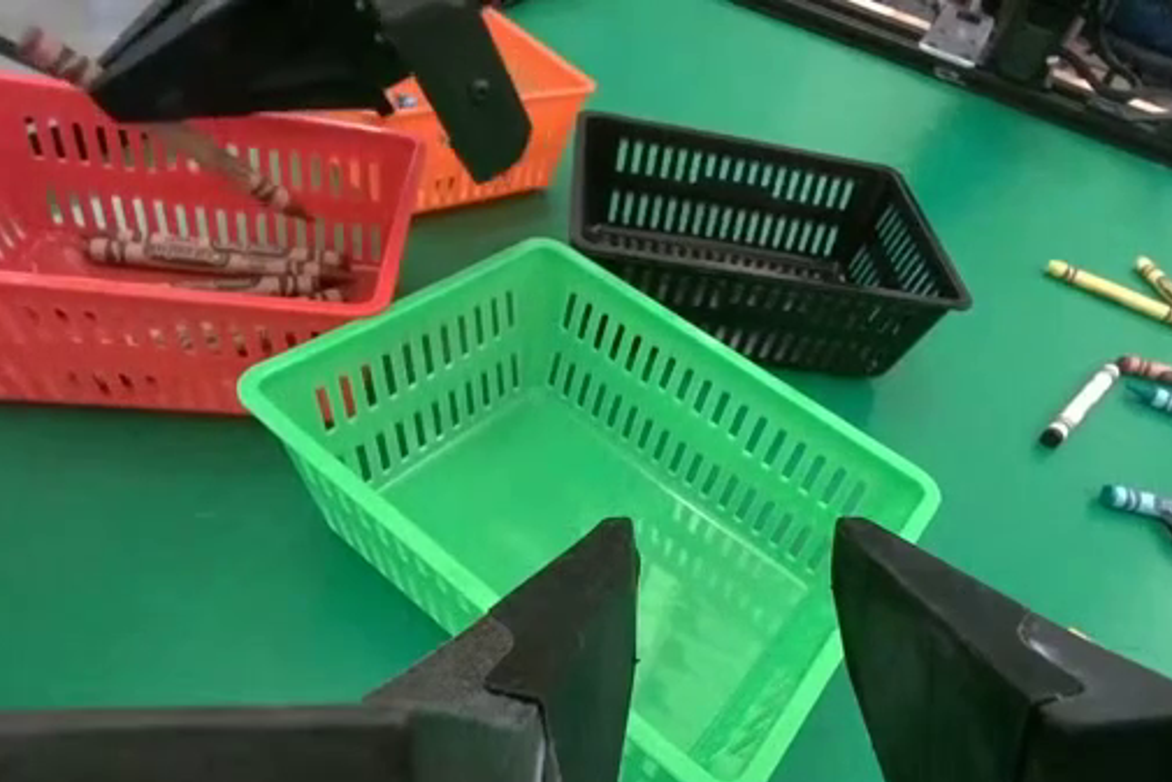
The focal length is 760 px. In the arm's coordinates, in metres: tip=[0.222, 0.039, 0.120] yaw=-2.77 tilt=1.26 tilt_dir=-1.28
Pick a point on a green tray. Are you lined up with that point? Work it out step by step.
Green tray: at (590, 442)
Spot straight below the gripper: (638, 766)
Gap right in the picture ≈ -0.015 m
Gap up in the picture ≈ 0.132 m
Picture right, in the arm's axes = (cos(yaw), sin(yaw)) = (cos(-2.77), sin(-2.77)) = (-0.932, -0.363)
Picture up, in the arm's axes = (-sin(yaw), cos(yaw)) = (0.363, -0.932)
Move = gap right × picture right + gap up × picture up = -0.015 × (-0.932, -0.363) + 0.132 × (0.363, -0.932) = (0.062, -0.118) m
Goal = tip + move = (0.222, 0.039) + (0.062, -0.118) = (0.284, -0.079) m
Distance to move = √(0.062² + (-0.118)²) = 0.133 m
Lined up (within 0.02 m)? 0.133 ≥ 0.02, so no
